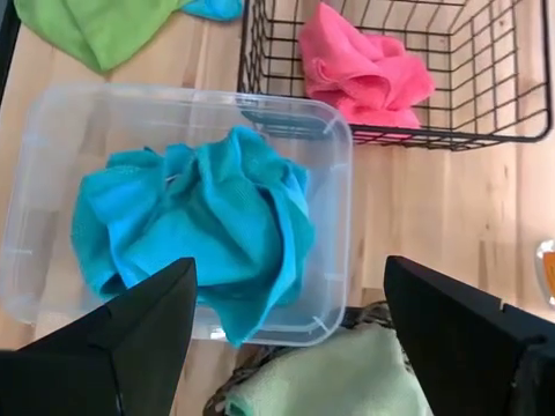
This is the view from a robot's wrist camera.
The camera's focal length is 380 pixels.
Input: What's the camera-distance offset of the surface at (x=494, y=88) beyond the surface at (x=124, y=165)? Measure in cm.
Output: 13.7 centimetres
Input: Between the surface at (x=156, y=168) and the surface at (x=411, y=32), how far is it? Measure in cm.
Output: 37.0 centimetres
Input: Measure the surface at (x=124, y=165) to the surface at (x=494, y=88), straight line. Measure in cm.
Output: 45.1 centimetres
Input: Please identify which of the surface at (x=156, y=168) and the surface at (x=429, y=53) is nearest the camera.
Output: the surface at (x=156, y=168)
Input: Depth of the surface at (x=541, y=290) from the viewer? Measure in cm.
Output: 43.8 centimetres
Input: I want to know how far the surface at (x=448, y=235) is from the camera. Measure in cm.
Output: 44.4 centimetres
